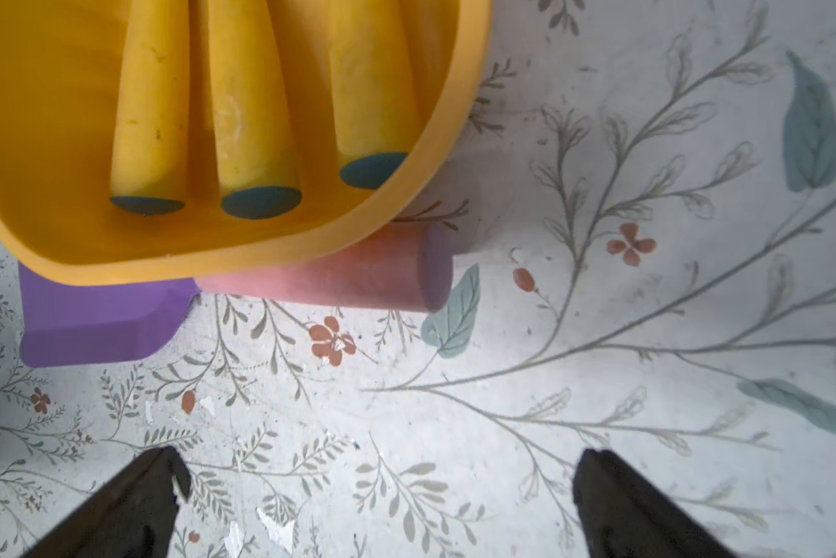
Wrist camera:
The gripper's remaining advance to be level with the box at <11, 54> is 9 centimetres.
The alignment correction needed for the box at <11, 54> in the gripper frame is 13 centimetres left and 7 centimetres up.
